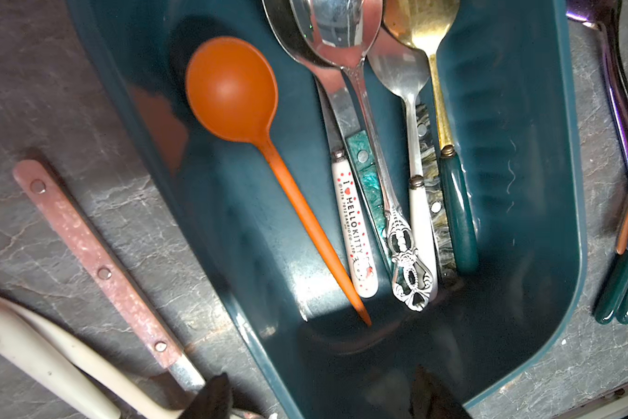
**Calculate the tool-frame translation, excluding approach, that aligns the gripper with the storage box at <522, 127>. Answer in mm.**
100 mm right, 52 mm up

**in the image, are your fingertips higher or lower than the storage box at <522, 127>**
lower

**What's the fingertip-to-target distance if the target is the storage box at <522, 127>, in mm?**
148 mm

